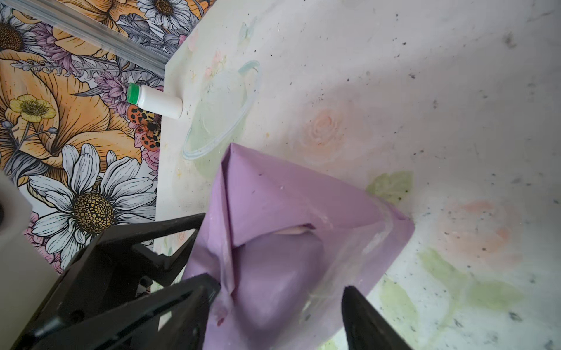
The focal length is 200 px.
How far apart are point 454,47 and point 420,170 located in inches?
3.56

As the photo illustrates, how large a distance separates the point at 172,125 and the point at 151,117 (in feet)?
0.541

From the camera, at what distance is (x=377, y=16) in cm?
19.0

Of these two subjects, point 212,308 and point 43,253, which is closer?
point 212,308

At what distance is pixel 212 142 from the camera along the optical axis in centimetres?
38.4

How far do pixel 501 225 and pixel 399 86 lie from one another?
0.401ft

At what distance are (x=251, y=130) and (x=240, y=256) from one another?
0.771ft

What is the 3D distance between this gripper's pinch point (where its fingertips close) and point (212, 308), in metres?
0.040

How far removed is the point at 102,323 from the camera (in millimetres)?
95

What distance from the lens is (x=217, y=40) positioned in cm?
39.9

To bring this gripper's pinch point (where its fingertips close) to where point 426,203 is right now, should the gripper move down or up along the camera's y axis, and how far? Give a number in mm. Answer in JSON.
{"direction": "up", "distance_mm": 37}

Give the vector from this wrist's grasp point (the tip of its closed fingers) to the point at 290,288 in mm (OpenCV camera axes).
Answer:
(8, -9, -10)

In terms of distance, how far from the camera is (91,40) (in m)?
0.530

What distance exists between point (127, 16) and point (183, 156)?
0.381 meters

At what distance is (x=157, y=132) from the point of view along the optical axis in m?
0.641

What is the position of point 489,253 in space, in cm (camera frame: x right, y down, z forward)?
(14.3, 4.2, 13.0)

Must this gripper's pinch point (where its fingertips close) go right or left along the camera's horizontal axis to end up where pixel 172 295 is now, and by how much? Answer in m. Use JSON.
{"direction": "left", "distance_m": 0.053}

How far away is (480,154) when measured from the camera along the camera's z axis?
0.449 feet

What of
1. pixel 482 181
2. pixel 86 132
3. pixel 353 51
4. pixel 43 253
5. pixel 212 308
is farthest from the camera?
pixel 86 132

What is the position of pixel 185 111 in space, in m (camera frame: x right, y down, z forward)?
(-0.219, -0.168, 0.479)

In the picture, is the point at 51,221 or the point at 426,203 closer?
the point at 426,203

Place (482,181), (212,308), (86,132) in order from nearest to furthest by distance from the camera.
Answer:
(212,308) → (482,181) → (86,132)

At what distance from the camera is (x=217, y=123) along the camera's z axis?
1.234 ft

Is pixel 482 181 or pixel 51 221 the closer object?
pixel 482 181

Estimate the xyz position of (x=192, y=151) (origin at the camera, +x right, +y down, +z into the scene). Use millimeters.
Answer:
(-183, -71, 437)

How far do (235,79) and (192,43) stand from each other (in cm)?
24.7

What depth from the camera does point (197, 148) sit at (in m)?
0.422
